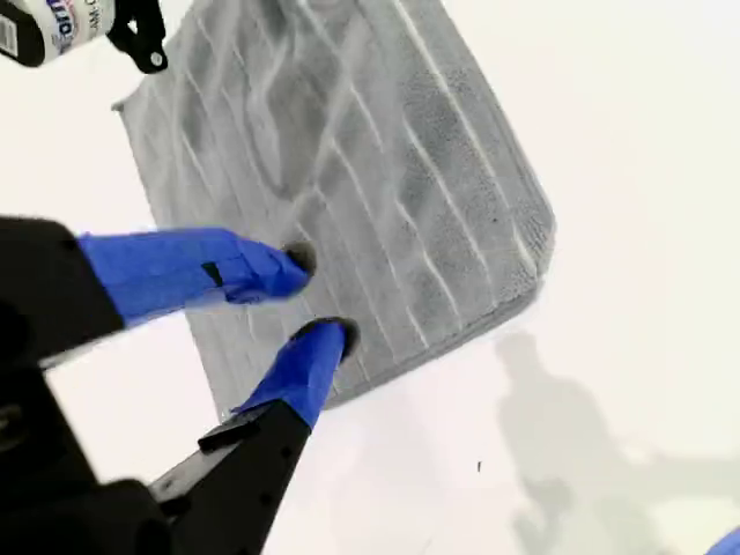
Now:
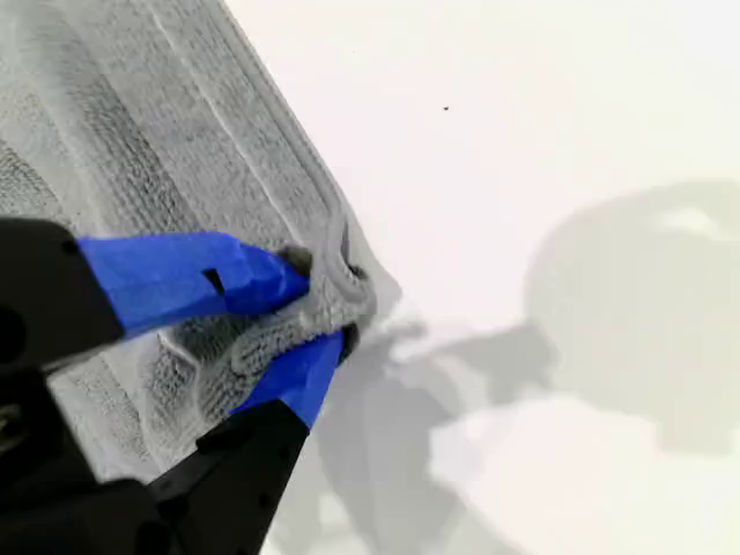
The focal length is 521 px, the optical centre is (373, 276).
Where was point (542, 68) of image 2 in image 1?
[679, 170]
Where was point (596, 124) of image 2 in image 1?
[712, 203]
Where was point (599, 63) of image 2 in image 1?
[714, 169]
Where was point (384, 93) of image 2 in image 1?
[579, 180]
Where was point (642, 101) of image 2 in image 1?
out of view
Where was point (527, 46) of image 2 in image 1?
[670, 158]
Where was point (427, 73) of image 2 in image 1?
[607, 171]
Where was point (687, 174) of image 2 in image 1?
out of view
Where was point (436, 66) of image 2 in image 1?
[613, 167]
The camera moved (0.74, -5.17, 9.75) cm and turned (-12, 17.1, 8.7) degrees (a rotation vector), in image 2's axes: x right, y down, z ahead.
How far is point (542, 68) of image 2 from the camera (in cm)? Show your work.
Match in image 1: (679, 170)
Lens distortion: small
Without the rotation = (679, 170) rotated by (12, -17.1, -8.7) degrees = (484, 36)
Shift in x = 484 - 542 = -58 px
Pixels from centre = 484 - 373 = 111 px
Depth = (focal length × move right - pixels from centre × move ahead) / shift = (521 × 0.74 - 111 × 9.75) / (-58) = (385.54 - 1082.25) / (-58) = -696.71 / (-58) = 12.0 cm
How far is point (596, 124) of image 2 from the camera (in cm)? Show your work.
Match in image 1: (712, 203)
Lens distortion: small
Without the rotation = (712, 203) rotated by (12, -17.1, -8.7) degrees = (514, 67)
Shift in x = 514 - 596 = -82 px
Pixels from centre = 514 - 373 = 141 px
Depth = (focal length × move right - pixels from centre × move ahead) / shift = (521 × 0.74 - 141 × 9.75) / (-82) = (385.54 - 1374.75) / (-82) = -989.21 / (-82) = 12.1 cm
